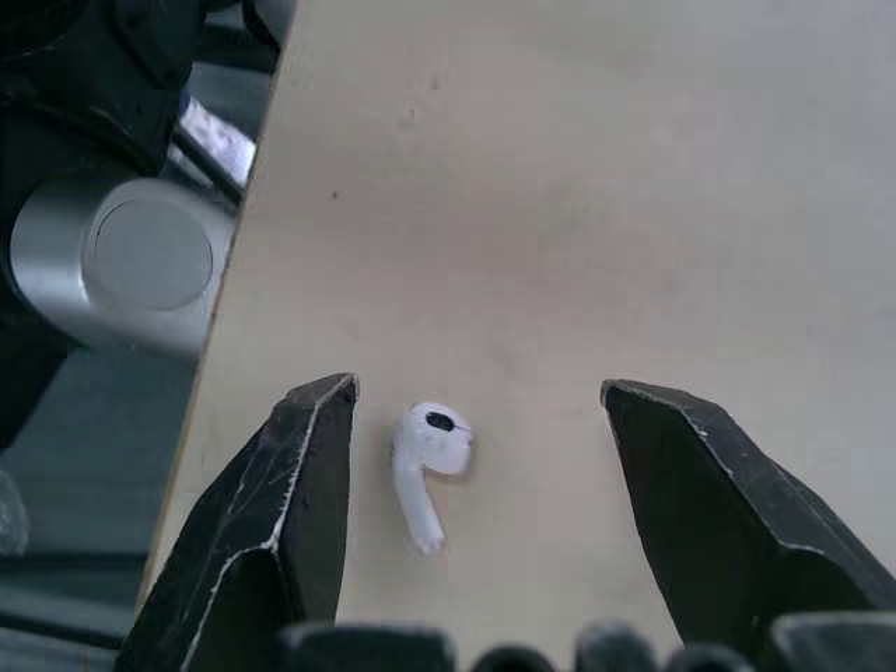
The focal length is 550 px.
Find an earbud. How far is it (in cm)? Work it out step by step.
Position in the image: (434, 437)
Edge pixels: (407, 525), (444, 406)
Size in the image = √((444 − 407)² + (525 − 406)²) = 125 px
Actual size ≈ 2.7 cm
Depth = focal length × actual size / size in the image = 550 × 2.7 / 125 = 11.9 cm
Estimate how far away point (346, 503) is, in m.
0.094
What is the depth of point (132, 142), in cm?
26.9
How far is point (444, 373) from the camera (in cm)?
12.7
